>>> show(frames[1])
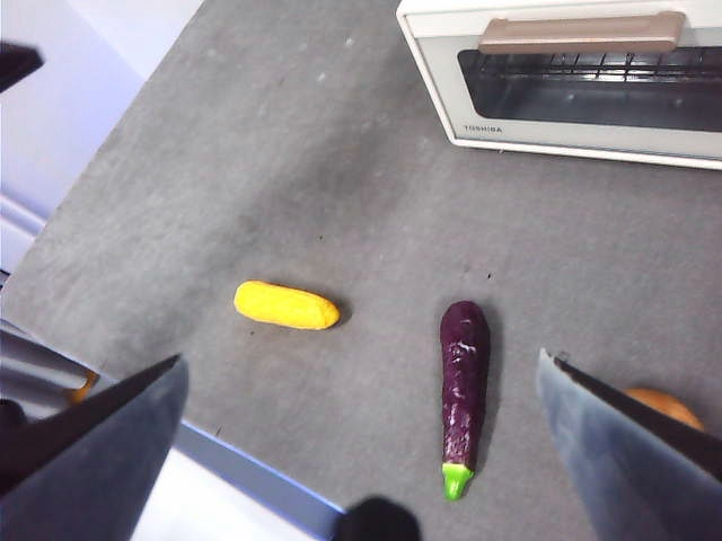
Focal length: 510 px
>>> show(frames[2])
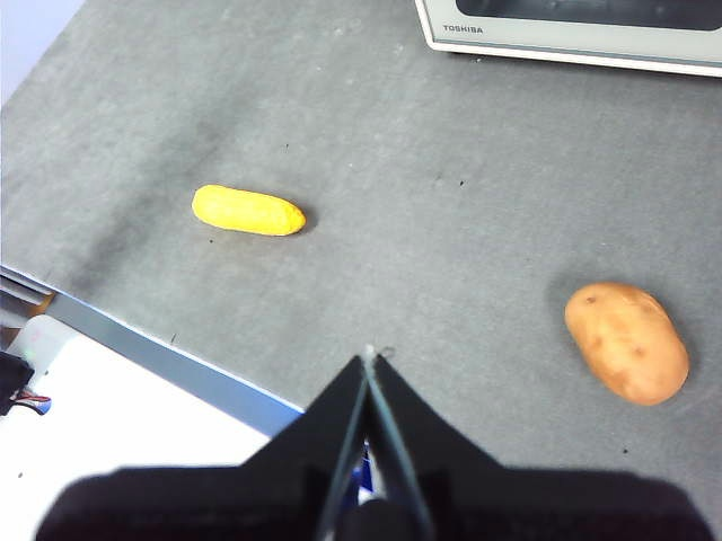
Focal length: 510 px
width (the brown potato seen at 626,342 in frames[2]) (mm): 61
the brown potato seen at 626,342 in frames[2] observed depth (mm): 337
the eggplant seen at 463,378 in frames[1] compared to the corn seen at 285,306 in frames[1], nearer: eggplant
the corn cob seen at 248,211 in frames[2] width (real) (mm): 43
